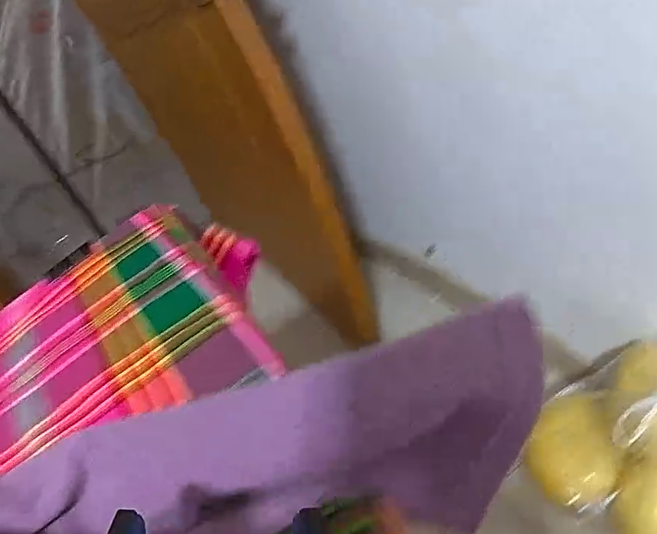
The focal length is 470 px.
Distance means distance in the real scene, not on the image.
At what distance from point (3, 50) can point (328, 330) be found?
1395 mm

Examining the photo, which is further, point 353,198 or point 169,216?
point 353,198

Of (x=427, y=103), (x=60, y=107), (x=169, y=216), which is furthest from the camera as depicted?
(x=60, y=107)

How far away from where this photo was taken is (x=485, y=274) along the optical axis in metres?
0.974

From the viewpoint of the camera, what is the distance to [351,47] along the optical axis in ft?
2.880

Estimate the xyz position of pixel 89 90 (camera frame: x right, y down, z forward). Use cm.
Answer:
(-77.4, -67.8, 143.2)

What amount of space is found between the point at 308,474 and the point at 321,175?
72.9 centimetres

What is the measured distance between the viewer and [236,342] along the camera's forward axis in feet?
0.703

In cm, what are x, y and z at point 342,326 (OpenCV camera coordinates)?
(3.4, 14.4, 114.3)

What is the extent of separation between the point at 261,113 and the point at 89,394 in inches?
25.79

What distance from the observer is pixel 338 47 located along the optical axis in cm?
90.5

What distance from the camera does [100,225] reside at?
5.298ft

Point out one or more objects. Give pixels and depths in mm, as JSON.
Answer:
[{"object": "wooden door", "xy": [210, 91], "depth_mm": 903}, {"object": "plaid cloth", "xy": [148, 321], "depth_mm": 252}]

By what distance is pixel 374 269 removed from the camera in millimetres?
1301

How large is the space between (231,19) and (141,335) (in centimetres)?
56.9

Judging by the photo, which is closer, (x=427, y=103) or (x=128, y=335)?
(x=128, y=335)

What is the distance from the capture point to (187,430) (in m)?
0.137

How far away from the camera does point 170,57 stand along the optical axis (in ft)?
3.111
